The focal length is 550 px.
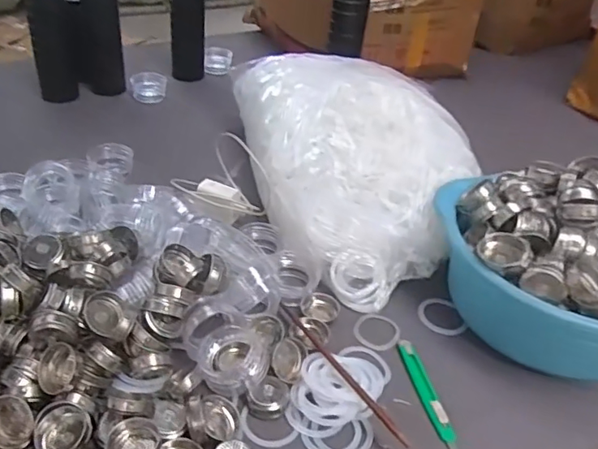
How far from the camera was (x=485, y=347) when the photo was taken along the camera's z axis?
0.639 meters

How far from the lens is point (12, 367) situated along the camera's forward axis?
1.575 ft

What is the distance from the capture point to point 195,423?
0.475 meters

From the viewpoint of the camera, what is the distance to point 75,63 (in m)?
1.034

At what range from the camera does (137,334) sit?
0.513 meters

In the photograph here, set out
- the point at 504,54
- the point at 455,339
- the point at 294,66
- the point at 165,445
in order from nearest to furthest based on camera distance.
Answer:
the point at 165,445
the point at 455,339
the point at 294,66
the point at 504,54

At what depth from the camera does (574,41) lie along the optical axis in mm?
1535

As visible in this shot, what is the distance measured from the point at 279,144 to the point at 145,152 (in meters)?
0.485

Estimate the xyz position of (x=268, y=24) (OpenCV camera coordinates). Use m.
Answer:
(-0.078, -0.483, 1.375)

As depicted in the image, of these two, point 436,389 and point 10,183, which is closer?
point 436,389

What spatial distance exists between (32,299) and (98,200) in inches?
7.90

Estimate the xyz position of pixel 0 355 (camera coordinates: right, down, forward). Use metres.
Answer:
(-0.284, 0.124, 0.499)

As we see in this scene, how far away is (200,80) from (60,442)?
86.6 centimetres

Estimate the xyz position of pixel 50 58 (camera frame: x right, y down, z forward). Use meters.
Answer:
(-0.454, -0.303, 1.000)

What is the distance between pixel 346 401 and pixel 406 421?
0.208 feet

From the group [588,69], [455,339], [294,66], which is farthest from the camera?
[588,69]

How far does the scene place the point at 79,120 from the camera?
109.8cm

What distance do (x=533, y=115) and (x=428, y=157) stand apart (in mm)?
660

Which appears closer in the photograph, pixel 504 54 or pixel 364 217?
pixel 364 217

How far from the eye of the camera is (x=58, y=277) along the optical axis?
54.1cm

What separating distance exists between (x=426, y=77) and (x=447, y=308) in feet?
2.579

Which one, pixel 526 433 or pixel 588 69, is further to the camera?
pixel 588 69

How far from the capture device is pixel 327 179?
698 millimetres
